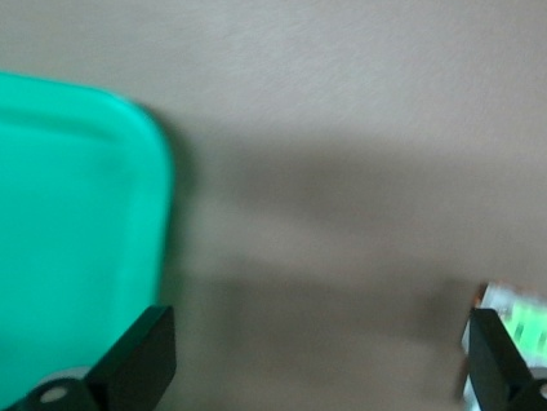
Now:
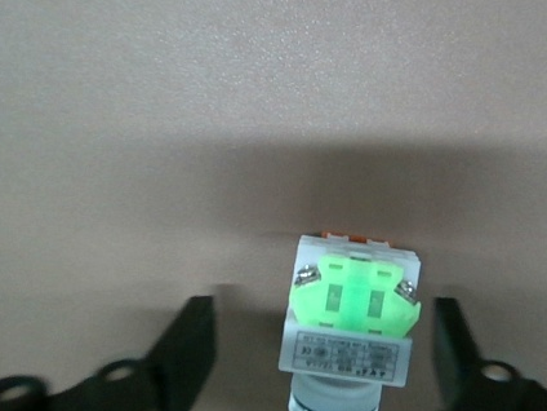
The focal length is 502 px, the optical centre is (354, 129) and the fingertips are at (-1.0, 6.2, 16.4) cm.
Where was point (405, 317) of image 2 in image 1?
out of view
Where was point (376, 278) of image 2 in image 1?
[544, 322]
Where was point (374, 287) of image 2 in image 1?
[543, 328]
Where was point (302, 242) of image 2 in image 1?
[491, 288]
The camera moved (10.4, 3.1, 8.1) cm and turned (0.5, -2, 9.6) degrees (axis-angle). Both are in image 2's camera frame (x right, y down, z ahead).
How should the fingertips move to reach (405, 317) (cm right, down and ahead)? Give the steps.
Same point in image 1: out of view, so can't triangulate
Estimated depth ≈ 14.6 cm
Right of the camera = (x - centre x) · depth / focal length = (405 - 354) · 14.6 / 502 = 1.5 cm
Down from the camera = (y - centre y) · depth / focal length = (317 - 129) · 14.6 / 502 = 5.5 cm
From the fingertips = (right, down, depth) - fingertips = (1.5, 5.5, 14.6) - (-1.0, 6.2, 16.4) = (2.5, -0.7, -1.8) cm
Between the fingers? maybe
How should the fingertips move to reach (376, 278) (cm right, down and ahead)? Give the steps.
Same point in image 1: (544, 322)
Lens distortion: small
Corrected for the turn = (544, 322) rotated by (-0.5, 2, -9.6) degrees = (596, 293)
Disparity in x = 596 - 376 = 220 px
Pixels from centre = 596 - 354 = 242 px
Depth = (focal length · move right - pixels from centre · move ahead) / disparity = (502 · 10.4 - 242 · 8.1) / 220 = (5220.8 - 1960.2) / 220 = 3260.6 / 220 = 14.8 cm
Right of the camera = (x - centre x) · depth / focal length = (376 - 354) · 14.8 / 502 = 0.6 cm
Down from the camera = (y - centre y) · depth / focal length = (278 - 129) · 14.8 / 502 = 4.4 cm
From the fingertips = (right, down, depth) - fingertips = (0.6, 4.4, 14.8) - (-1.0, 6.2, 16.4) = (1.6, -1.8, -1.6) cm
Between the fingers? no
